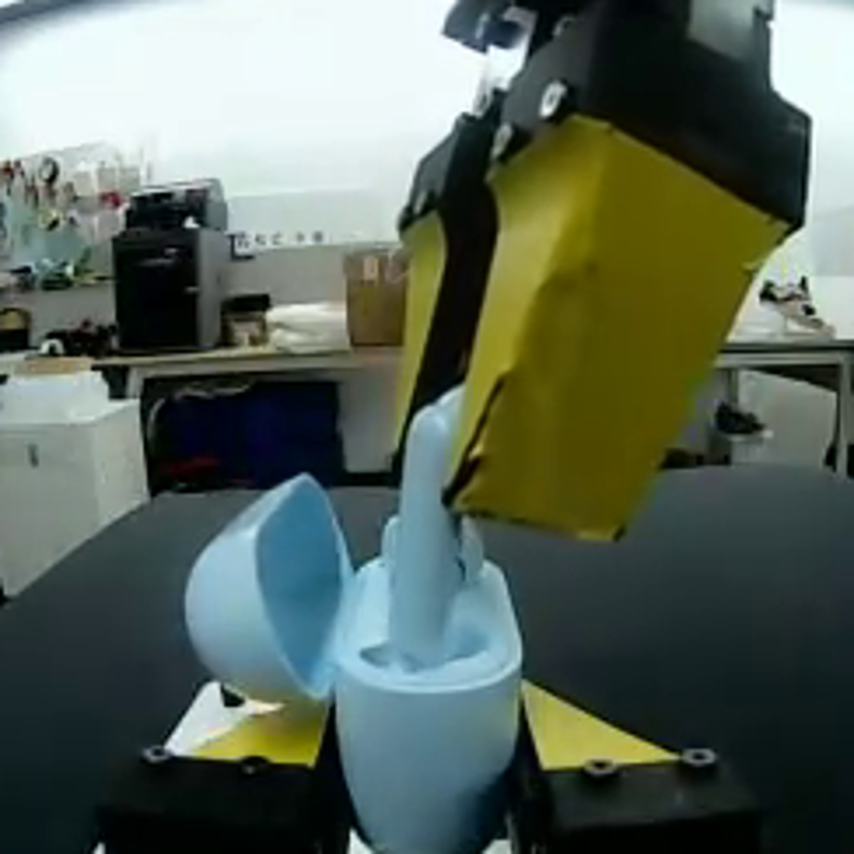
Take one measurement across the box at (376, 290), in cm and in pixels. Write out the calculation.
Physical span ≈ 32.3 cm
Edge pixels: (376, 250), (376, 344)
Span in pixels = 344 - 250 = 94 px
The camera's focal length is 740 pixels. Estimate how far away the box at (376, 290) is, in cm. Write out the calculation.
Distance = focal length · physical span / span in pixels = 740 · 32.3 / 94 = 254.3 cm
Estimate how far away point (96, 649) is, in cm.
37.9
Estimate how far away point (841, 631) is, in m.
0.358
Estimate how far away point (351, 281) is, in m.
2.468
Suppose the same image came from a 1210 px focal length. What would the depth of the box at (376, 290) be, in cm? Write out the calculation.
Distance = focal length · physical span / span in pixels = 1210 · 32.3 / 94 = 415.8 cm
